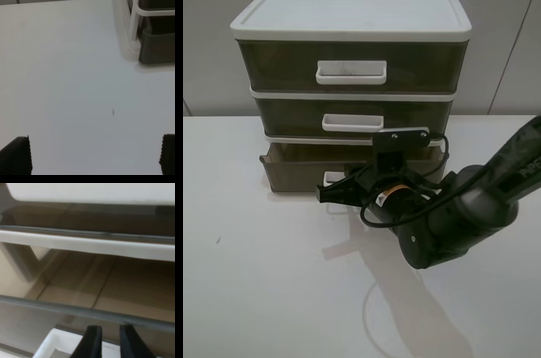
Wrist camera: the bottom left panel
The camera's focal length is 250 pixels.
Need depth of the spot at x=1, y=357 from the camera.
23.6 centimetres
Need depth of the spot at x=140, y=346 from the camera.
9.2 centimetres
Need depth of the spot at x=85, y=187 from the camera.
9.8 centimetres
